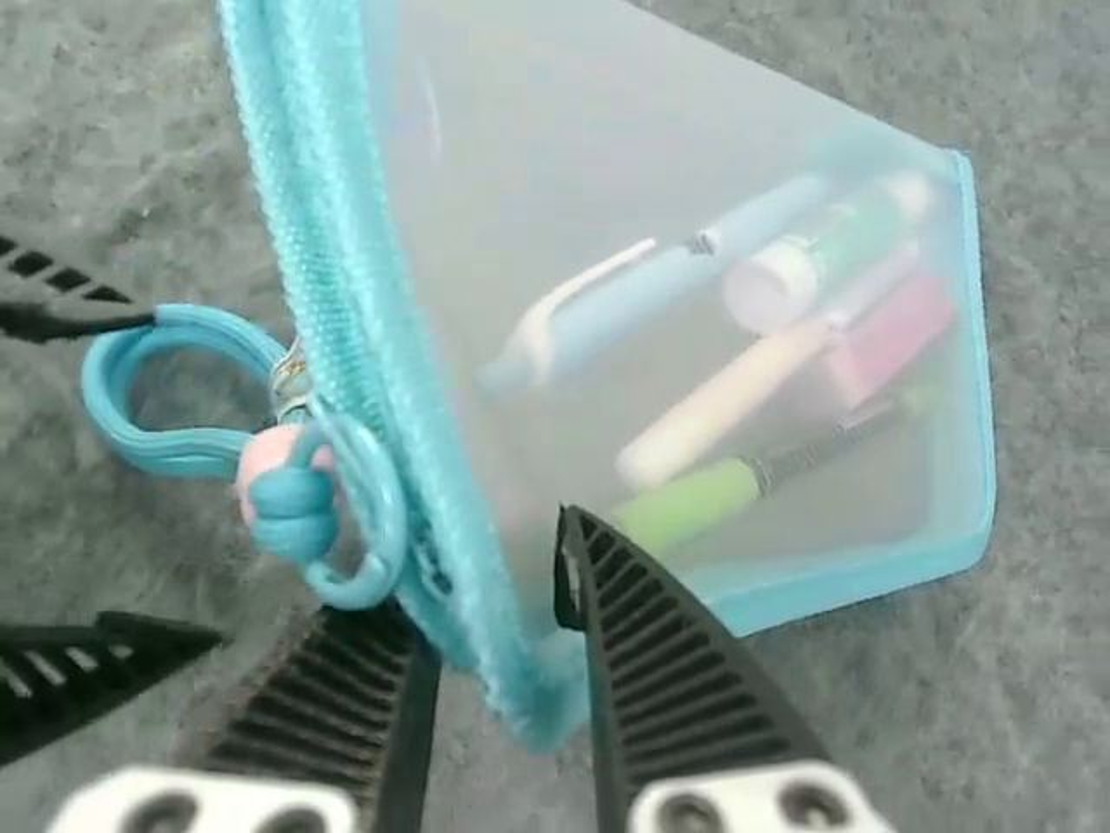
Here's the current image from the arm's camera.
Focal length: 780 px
Q1. When the pink eraser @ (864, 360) is dragged toward the photo's centre, which side of it trails, right or left?
A1. right

Q2. Where would you grab the pink eraser, its left or right side, to pull it out toward the nearest side edge of the image?
A2. right

